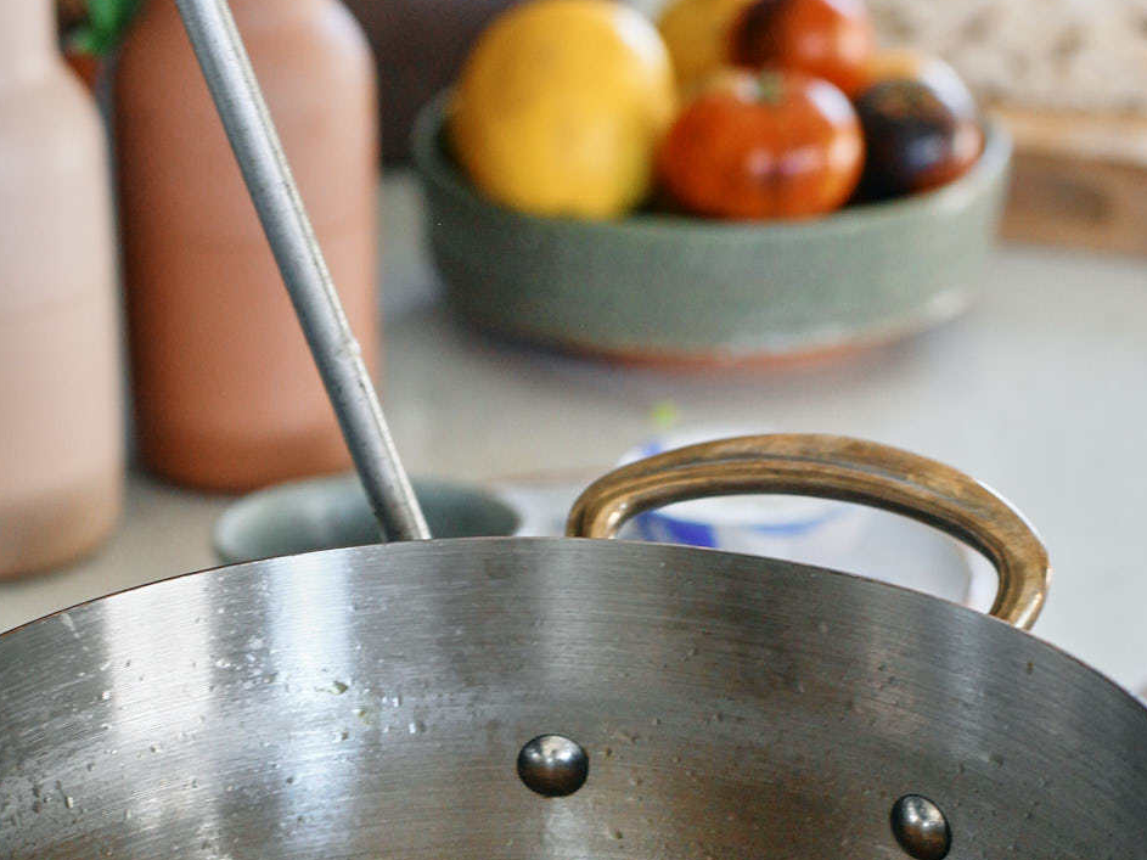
Along the camera's viewing axis, the yellow lemon near (x=563, y=107) is 1.32 metres out.
Along the camera's viewing axis, the dark heirloom tomato near (x=763, y=149) is 1.31 metres out.
Along the camera's viewing axis, the surface at (x=1135, y=642) is 1.18 metres out.
Along the camera's viewing axis, the small grey ceramic dish near (x=710, y=269) is 1.31 metres out.
Along the camera's viewing axis, the surface at (x=738, y=646) is 0.94 metres out.
